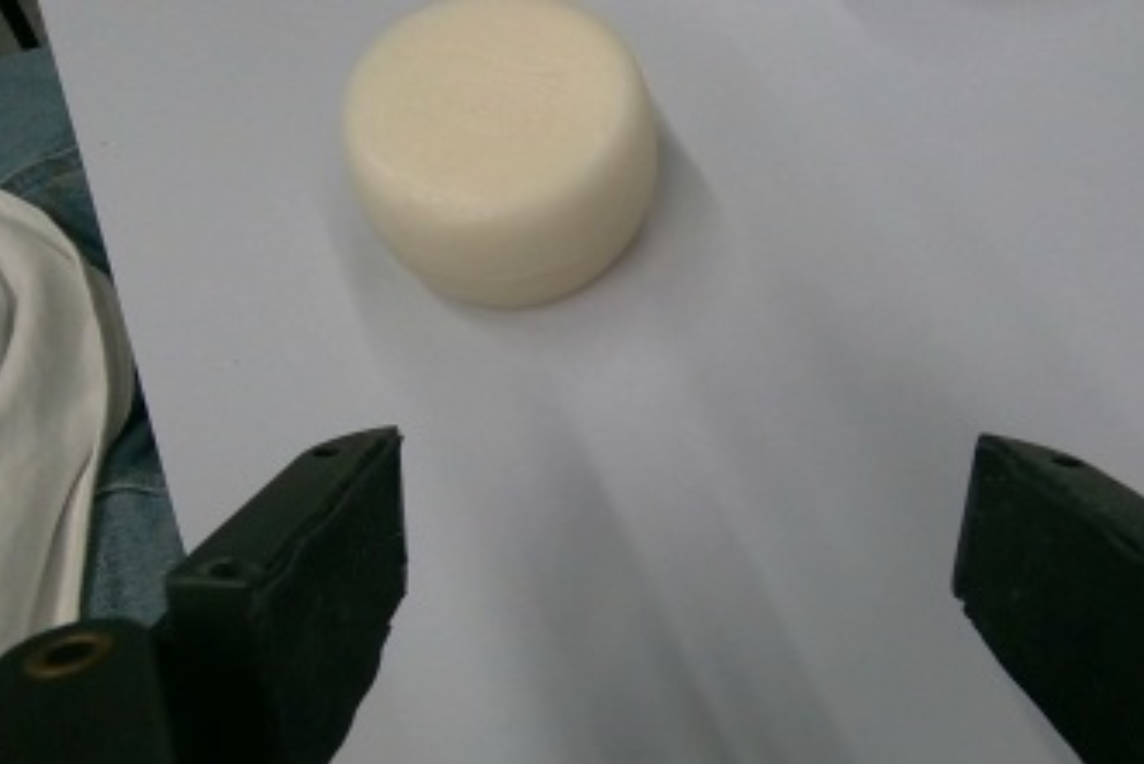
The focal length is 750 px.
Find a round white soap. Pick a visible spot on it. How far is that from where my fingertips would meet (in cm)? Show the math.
Where the fingertips would meet: at (666, 458), depth ≈ 11.2 cm
Round white soap: at (499, 112), depth ≈ 14.9 cm
Ahead = object depth - fingertip depth = 14.9 - 11.2 = 3.7 cm
Right of the fingertips ≈ -3.0 cm
Down from the fingertips ≈ -6.6 cm
Straight-line distance = sqrt(ahead^2 + right^2 + down^2) = sqrt(3.7^2 + (-3.0)^2 + (-6.6)^2) = 8.1 cm
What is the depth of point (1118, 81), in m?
0.178
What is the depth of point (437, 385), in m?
0.166
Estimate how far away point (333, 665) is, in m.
0.074
